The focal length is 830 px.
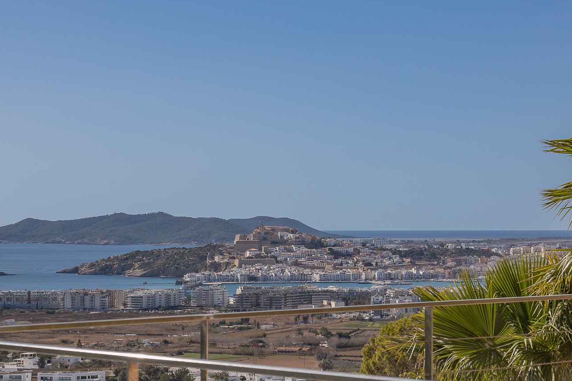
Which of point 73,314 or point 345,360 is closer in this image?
point 345,360

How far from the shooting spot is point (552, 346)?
6.71 m

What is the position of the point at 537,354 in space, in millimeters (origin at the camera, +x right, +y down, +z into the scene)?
(2032, 1331, 6731)

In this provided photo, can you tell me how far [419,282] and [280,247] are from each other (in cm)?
1518

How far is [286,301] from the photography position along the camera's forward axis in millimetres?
45985

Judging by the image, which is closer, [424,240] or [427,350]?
[427,350]

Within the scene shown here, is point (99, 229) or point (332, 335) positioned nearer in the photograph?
point (332, 335)

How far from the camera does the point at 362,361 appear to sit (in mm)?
17580

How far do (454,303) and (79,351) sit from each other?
88.8 inches

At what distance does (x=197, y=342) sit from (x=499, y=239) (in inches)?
1891

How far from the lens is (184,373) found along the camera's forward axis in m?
26.1

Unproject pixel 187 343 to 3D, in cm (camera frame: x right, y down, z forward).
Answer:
(-395, 615, 3293)

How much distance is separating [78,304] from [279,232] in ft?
54.4

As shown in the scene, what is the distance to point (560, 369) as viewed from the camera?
6692mm

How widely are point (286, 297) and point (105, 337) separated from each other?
482 inches

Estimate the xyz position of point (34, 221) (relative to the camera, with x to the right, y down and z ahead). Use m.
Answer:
(-20.35, 2.53, 66.18)

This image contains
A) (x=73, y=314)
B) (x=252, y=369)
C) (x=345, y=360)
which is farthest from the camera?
(x=73, y=314)

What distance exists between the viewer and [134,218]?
63.6 meters

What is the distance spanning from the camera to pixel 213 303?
157 feet

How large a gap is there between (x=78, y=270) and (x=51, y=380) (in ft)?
117

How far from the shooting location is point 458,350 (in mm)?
7005

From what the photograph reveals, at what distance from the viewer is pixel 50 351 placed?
236cm

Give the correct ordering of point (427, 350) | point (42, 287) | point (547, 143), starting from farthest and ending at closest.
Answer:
point (42, 287) → point (547, 143) → point (427, 350)
